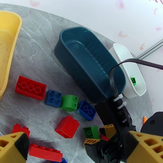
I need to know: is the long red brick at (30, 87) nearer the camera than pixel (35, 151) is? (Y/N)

N.

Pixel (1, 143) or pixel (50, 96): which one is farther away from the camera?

Pixel (50, 96).

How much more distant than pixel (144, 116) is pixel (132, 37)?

0.104 metres.

